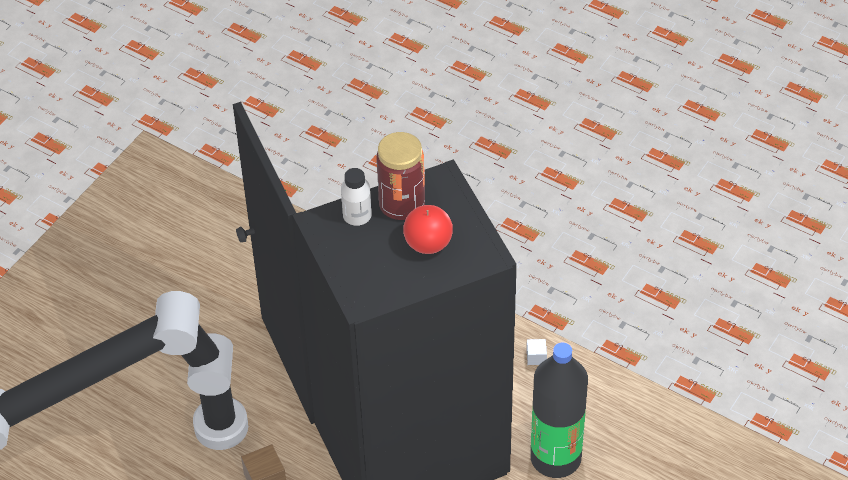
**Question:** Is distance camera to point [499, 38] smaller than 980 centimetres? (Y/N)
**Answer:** Y

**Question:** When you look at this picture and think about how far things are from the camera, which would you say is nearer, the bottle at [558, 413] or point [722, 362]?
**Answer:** the bottle at [558, 413]

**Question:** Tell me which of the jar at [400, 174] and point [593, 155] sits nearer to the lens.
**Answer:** the jar at [400, 174]

